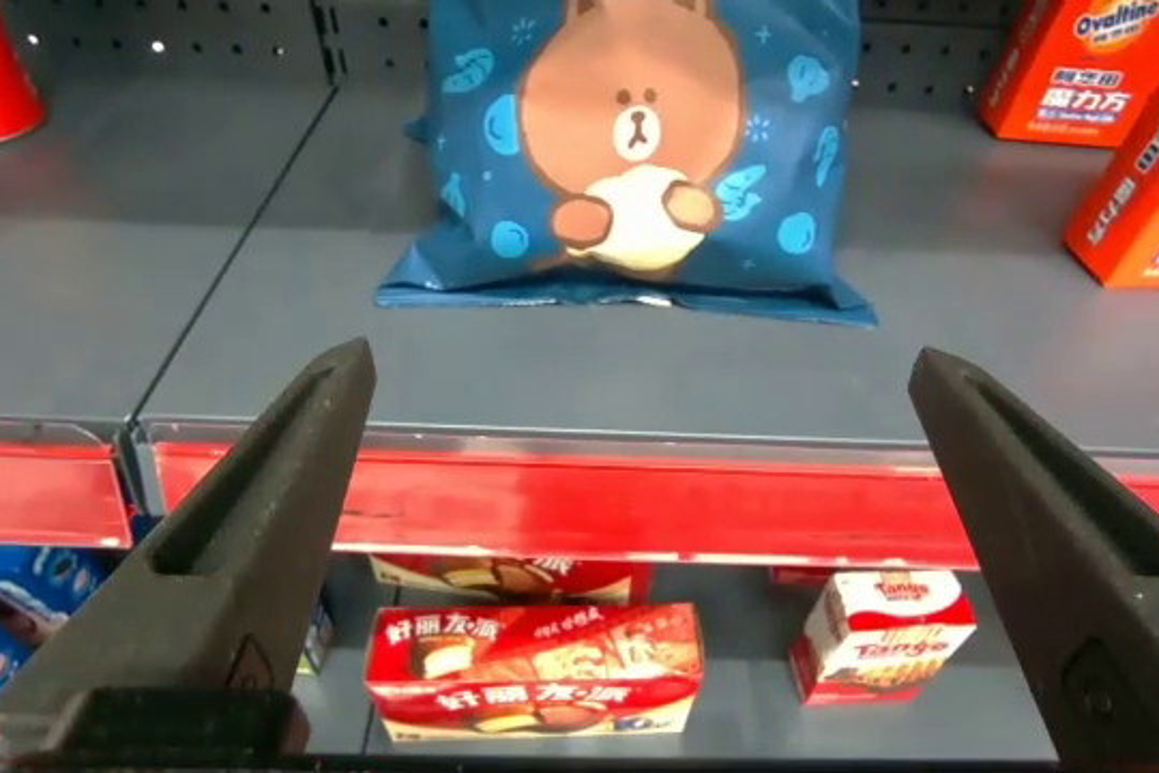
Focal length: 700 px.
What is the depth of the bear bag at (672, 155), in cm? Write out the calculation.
Real span ≈ 16.9 cm
Endpoints: (425, 145), (843, 162)
Span in pixels = √((843 - 425)² + (162 - 145)²) = 418 px
Distance = focal length · real span / span in pixels = 700 · 16.9 / 418 = 28.3 cm
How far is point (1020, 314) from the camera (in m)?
0.311
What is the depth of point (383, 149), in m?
0.392
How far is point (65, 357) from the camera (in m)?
0.272
